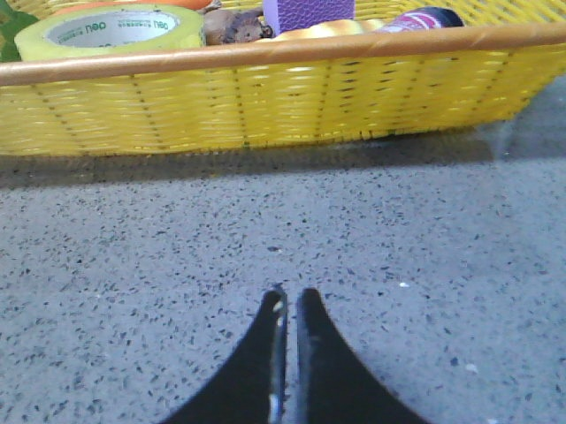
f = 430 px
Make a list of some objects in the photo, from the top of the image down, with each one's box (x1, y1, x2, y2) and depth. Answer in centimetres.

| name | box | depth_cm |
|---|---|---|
| yellow basket | [0, 0, 566, 155] | 20.4 |
| yellow-green tape roll | [15, 4, 204, 61] | 31.1 |
| purple bottle | [375, 6, 464, 33] | 25.7 |
| brown lumpy object | [204, 8, 272, 45] | 35.8 |
| pale yellow wavy object | [260, 19, 384, 42] | 28.1 |

